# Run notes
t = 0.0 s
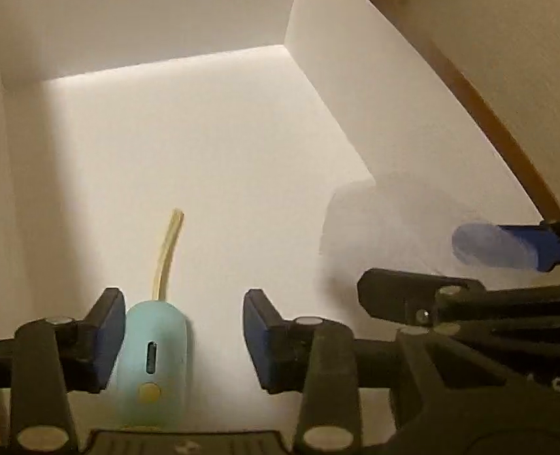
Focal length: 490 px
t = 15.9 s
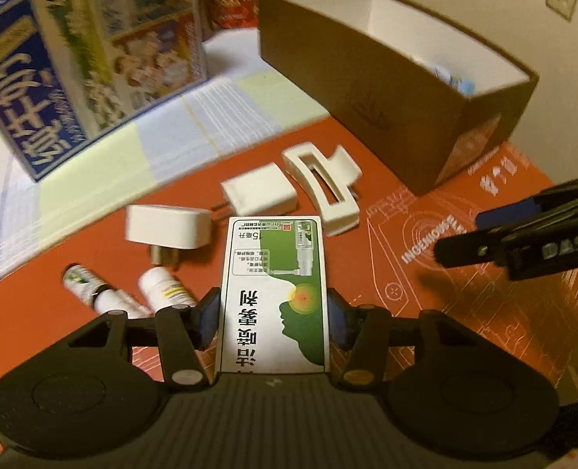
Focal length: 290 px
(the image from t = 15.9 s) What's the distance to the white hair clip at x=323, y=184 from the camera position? about 25.5 centimetres
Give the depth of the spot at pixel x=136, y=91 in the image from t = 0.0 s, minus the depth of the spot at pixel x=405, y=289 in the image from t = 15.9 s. 12.7 centimetres
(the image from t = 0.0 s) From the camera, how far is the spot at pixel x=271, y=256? about 29.7 centimetres
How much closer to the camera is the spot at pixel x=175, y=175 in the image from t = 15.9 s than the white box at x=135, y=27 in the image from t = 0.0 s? 5.3 centimetres
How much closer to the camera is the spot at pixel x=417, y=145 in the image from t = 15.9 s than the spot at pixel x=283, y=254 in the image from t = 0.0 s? 6.5 centimetres
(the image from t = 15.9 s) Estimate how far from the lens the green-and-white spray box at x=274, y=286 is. about 14.1 centimetres
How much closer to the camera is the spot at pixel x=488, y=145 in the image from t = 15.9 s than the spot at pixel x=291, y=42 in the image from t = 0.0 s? 11.8 centimetres
